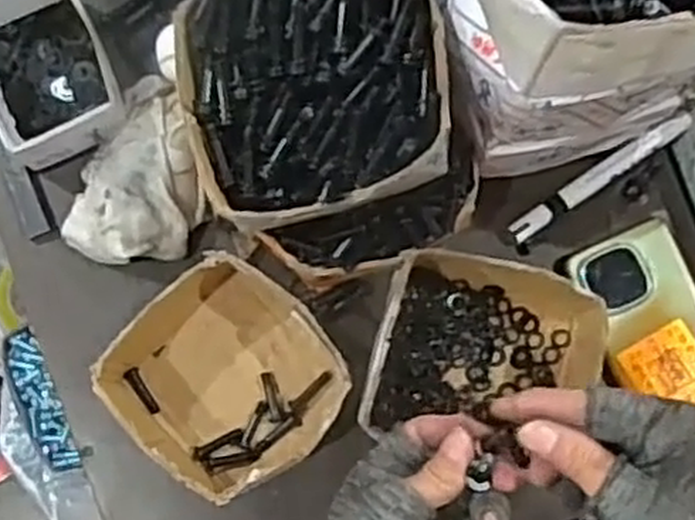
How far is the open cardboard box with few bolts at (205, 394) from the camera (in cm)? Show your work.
Opposite edges: (149, 302), (306, 458)
True size across the line of sight ~ 16.0 cm
Size in the image = sqrt((306 - 149)**2 + (458 - 302)**2) = 221 px
Focal length ~ 890 px
Distance = focal length * true size / size in the image = 890 * 16.0 / 221 = 64.4 cm
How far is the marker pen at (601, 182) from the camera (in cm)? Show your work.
Opposite edges: (511, 243), (690, 113)
True size across the line of sight ~ 15.7 cm
Size in the image = sqrt((690 - 511)**2 + (243 - 113)**2) = 221 px
Distance = focal length * true size / size in the image = 890 * 15.7 / 221 = 63.2 cm
